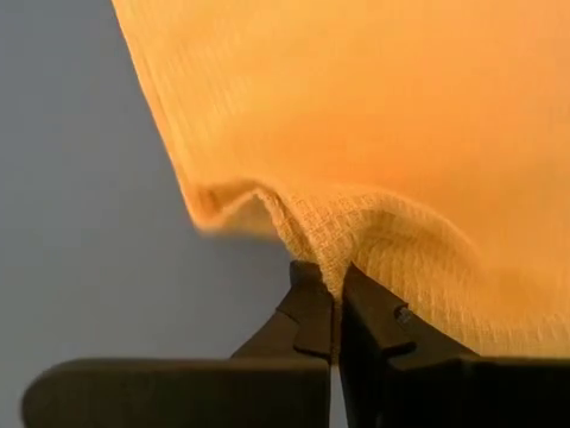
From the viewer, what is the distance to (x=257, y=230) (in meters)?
0.15

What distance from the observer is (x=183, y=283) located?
0.16 m

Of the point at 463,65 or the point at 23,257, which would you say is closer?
the point at 463,65

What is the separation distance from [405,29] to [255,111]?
0.216 ft

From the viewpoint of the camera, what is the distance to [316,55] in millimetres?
152

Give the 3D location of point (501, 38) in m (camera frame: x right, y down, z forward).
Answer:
(0.081, -0.066, 0.142)

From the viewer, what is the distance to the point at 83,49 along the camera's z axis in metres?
0.17

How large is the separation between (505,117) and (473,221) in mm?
41

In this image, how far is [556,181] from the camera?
139 mm

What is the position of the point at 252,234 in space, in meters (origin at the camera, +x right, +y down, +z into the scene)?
(-0.013, 0.009, 0.158)

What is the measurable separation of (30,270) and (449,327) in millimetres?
179

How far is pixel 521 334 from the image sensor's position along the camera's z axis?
12.6 centimetres

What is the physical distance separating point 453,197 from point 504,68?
0.05m

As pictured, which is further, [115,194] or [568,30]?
[115,194]

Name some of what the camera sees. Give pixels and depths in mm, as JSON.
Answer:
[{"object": "cloth", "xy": [385, 251], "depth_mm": 124}]

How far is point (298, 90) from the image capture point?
0.15 metres

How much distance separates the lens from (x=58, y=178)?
174 mm
